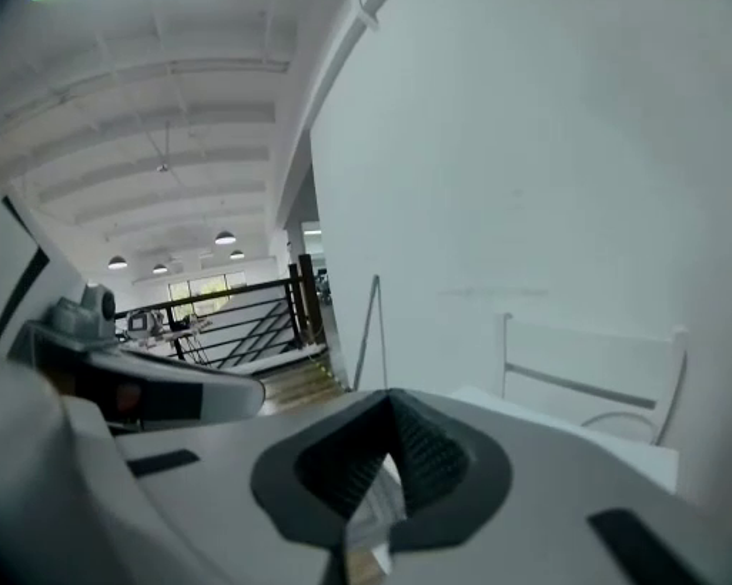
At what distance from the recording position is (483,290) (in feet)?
1.47

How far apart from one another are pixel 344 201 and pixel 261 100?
2.87m

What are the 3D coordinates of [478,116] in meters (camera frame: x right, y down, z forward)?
(0.236, -0.385, 0.343)

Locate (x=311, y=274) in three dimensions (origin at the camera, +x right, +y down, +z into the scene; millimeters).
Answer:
(-639, -205, 2514)

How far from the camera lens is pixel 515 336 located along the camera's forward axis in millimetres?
368

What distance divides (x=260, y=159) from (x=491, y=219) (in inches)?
178.27

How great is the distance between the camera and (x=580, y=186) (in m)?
0.22

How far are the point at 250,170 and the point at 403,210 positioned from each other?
4.65 meters

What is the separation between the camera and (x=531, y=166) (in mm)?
286

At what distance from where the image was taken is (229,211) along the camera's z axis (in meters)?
4.74

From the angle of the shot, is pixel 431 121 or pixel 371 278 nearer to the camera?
pixel 431 121

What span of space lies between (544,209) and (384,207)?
539 millimetres

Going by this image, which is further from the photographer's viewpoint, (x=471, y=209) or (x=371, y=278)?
(x=371, y=278)

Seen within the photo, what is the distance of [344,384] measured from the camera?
181.8 cm

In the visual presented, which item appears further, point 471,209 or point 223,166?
point 223,166

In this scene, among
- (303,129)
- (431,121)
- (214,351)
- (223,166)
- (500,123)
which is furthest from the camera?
(223,166)

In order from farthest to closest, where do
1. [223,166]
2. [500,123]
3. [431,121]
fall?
[223,166], [431,121], [500,123]

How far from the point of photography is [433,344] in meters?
0.64

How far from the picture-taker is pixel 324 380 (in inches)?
77.02

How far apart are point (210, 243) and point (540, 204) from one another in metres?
6.46

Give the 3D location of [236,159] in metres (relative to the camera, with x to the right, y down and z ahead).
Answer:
(-2.462, -2.398, 3.314)

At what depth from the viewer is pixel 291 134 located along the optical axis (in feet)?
5.59

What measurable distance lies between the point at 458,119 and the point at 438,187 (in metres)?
0.18
